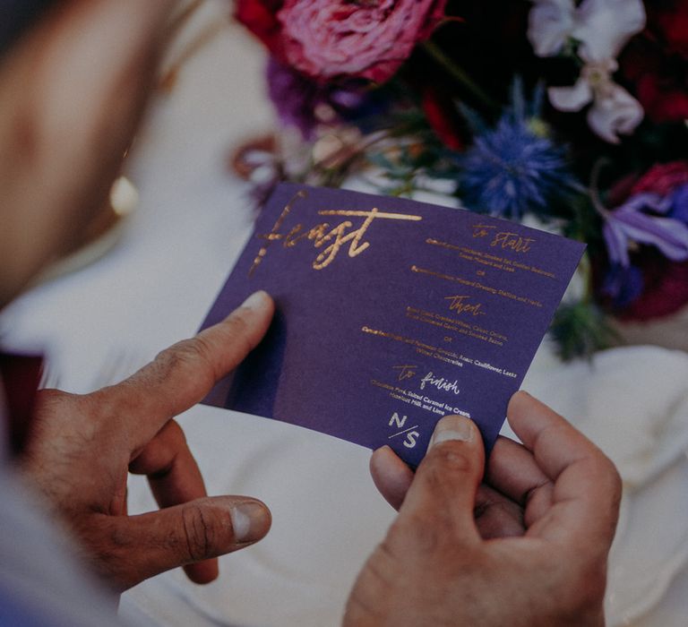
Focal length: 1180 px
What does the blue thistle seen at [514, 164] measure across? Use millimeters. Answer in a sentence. Measured across, the blue thistle seen at [514, 164] comes to 58 mm.
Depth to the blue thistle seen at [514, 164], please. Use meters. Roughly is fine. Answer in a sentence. The estimated depth of the blue thistle seen at [514, 164] from the camera is 0.60 m.
